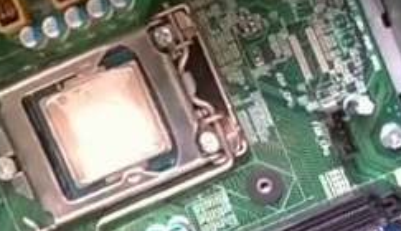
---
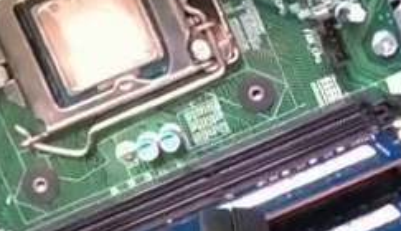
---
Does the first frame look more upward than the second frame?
Yes.
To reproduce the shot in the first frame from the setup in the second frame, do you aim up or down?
Up.
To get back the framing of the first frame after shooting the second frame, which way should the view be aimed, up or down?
Up.
